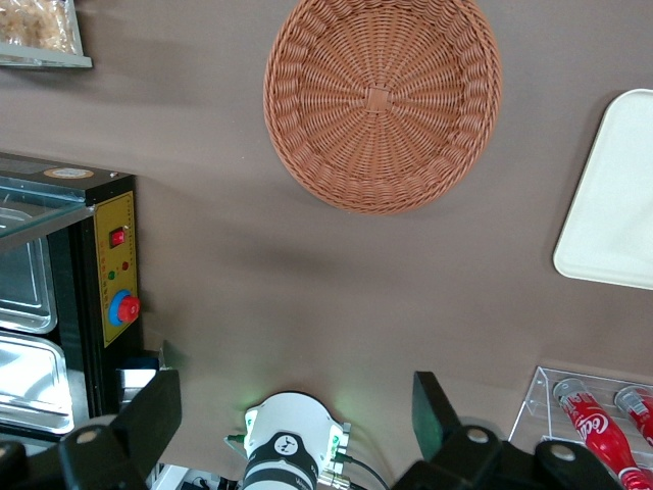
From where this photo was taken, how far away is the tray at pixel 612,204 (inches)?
21.9
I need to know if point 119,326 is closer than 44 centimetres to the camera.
nope
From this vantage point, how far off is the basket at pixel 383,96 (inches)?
20.8
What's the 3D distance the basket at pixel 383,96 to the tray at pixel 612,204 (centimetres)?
36.0
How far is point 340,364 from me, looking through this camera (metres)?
0.710
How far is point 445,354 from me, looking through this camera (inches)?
26.7
